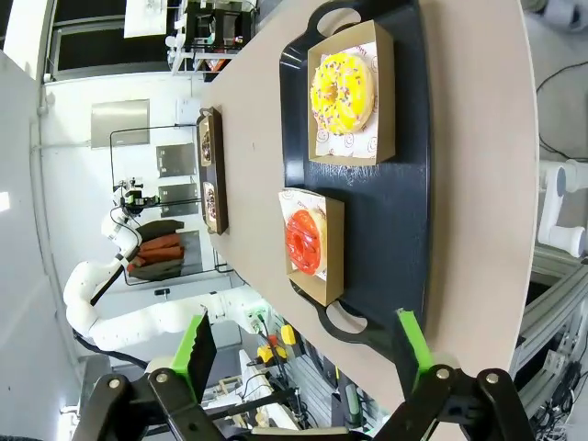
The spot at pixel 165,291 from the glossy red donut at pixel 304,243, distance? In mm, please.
4306mm.
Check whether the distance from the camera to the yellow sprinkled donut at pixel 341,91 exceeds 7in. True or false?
True.
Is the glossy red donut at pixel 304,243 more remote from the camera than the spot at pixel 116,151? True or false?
False.
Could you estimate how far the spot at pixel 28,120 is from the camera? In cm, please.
295.5cm.
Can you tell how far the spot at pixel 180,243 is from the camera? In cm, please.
429.8cm.
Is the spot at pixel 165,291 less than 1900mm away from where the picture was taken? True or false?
False.
